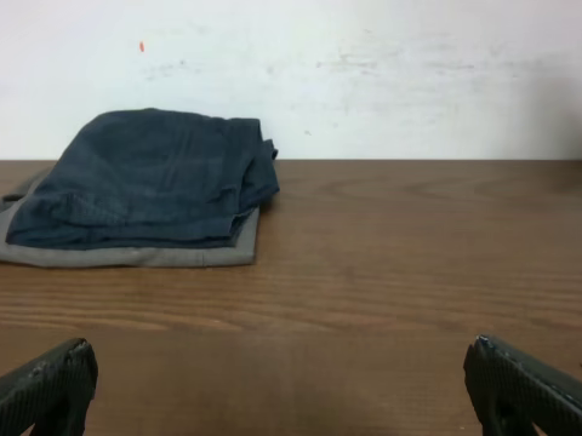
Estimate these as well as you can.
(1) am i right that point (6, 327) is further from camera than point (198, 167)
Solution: no
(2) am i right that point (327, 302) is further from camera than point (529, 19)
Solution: no
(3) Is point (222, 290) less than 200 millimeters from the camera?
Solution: no
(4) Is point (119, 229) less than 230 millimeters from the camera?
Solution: no
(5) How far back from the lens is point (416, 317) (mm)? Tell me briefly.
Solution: The z-distance from the camera to point (416, 317) is 333 millimeters.
